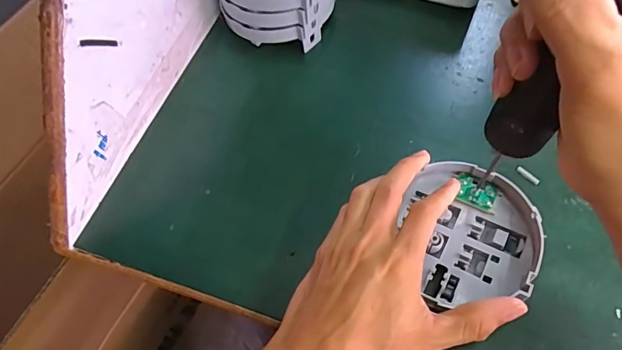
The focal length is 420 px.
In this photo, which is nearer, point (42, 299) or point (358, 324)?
point (358, 324)

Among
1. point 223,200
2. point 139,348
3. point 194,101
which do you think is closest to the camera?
point 194,101

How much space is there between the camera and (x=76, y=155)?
11.78 inches

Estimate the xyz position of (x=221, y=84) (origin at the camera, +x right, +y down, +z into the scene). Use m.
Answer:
(-0.084, -0.085, 0.409)

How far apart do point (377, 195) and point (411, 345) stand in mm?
94

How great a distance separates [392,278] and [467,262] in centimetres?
6.7

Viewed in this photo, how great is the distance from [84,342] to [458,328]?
46.6 cm

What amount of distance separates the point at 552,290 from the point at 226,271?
1.045ft

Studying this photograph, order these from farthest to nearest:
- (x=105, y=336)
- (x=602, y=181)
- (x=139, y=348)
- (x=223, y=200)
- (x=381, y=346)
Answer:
(x=139, y=348) > (x=105, y=336) > (x=223, y=200) > (x=381, y=346) > (x=602, y=181)

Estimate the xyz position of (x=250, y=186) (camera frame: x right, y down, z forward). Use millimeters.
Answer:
(-66, 13, 467)

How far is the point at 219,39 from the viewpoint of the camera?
411 mm

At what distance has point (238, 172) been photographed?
454 millimetres

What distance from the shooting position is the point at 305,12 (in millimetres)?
361

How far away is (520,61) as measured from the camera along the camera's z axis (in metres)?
0.178

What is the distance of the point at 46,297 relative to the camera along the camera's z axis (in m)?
0.434

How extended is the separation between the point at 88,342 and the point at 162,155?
301mm

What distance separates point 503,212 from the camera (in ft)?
0.954

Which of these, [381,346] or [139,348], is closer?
[381,346]

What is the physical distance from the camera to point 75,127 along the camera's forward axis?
0.292 metres

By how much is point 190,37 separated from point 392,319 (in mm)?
303

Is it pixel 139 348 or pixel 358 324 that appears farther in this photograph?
pixel 139 348

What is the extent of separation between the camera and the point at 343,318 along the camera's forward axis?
9.42 inches

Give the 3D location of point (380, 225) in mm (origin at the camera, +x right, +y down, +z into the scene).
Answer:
(44, 32, 264)
